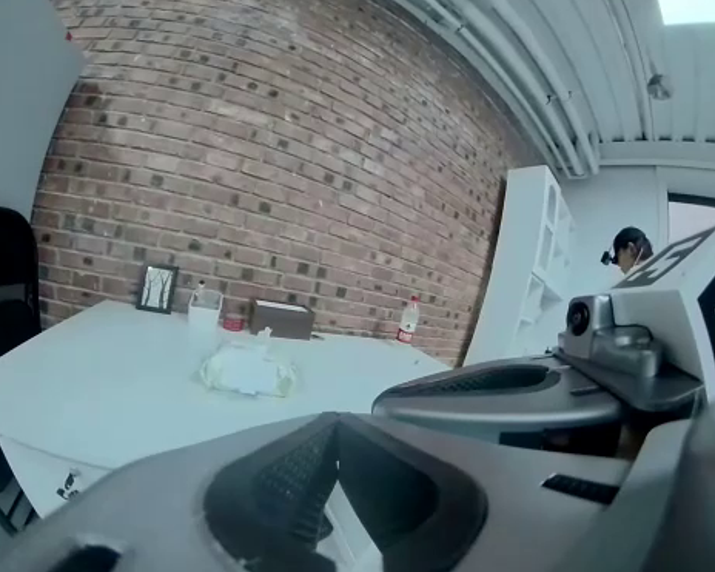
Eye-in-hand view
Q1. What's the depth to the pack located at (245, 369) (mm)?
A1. Maybe 349mm.

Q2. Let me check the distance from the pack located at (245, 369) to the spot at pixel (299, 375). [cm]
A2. Best guess: 17.0cm.

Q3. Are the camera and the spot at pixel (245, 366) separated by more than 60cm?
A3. No

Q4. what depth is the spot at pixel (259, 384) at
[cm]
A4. Roughly 34.7cm from the viewpoint.

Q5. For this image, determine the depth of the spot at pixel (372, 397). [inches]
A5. Maybe 19.3in.

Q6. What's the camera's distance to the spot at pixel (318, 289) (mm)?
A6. 871mm.

